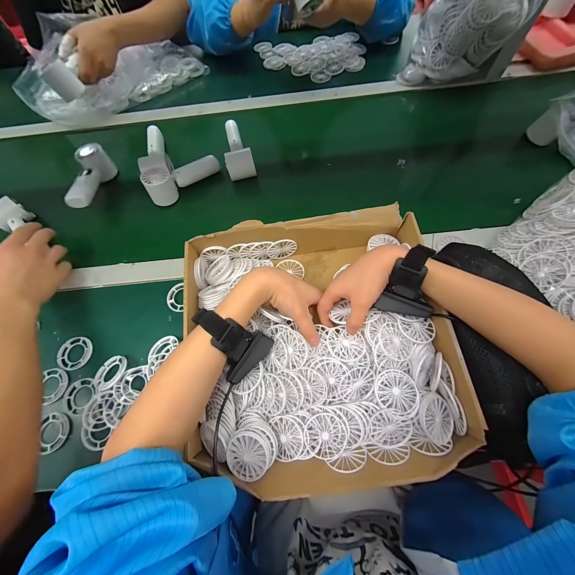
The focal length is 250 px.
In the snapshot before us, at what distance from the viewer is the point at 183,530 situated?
0.176m

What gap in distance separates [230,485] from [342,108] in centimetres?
92.3

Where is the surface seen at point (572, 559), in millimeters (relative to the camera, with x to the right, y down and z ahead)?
(180, 172, 159)

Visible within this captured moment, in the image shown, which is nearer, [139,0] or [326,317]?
[326,317]

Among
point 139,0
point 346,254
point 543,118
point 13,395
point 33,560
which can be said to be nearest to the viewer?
point 33,560

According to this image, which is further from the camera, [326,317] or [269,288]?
[326,317]

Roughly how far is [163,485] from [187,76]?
89.5 cm

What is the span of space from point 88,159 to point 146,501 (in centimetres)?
61.8

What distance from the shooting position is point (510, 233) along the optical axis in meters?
0.408

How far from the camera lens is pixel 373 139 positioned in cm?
79.3

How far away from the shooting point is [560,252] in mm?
349

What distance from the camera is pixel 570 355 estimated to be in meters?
0.244

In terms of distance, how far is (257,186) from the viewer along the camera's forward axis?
1.848 ft

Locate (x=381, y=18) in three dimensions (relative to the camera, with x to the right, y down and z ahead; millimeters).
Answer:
(228, -652, 610)

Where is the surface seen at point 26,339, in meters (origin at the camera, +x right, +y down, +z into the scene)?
(-0.334, 0.067, 0.322)

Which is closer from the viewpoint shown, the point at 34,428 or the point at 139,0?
the point at 34,428

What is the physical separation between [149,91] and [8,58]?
0.717 m

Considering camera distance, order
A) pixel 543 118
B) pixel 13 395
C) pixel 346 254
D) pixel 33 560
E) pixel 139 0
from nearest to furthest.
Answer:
pixel 33 560 < pixel 13 395 < pixel 346 254 < pixel 543 118 < pixel 139 0

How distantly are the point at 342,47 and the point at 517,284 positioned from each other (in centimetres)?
74.7

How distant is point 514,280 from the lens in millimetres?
350

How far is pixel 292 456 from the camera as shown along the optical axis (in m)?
0.304

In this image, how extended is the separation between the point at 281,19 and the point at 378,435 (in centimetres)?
104.5

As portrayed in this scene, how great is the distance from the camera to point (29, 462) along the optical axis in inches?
10.63
